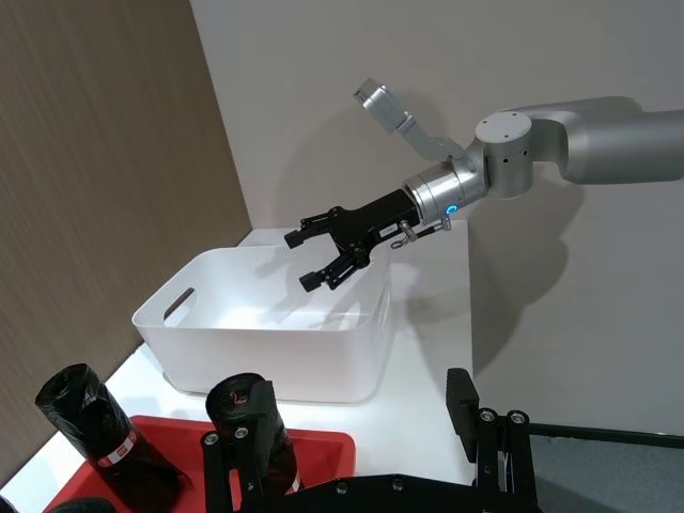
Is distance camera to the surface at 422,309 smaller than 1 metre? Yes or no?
Yes.

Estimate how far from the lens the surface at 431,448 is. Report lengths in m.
Its depth is about 0.43 metres.

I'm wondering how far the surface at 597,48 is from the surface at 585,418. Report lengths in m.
Just about 0.86 metres.

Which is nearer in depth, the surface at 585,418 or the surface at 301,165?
It's the surface at 301,165.

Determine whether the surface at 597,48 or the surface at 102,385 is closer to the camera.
That would be the surface at 102,385.

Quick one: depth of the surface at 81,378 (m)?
Maybe 0.34 metres.

